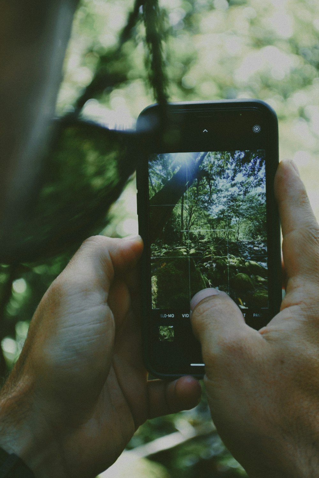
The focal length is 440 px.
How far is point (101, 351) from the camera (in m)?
0.222
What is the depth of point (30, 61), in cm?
24.5
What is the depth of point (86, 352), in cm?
21.7
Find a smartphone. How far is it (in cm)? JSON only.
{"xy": [205, 222], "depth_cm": 23.9}
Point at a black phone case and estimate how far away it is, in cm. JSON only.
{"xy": [165, 143], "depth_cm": 24.2}
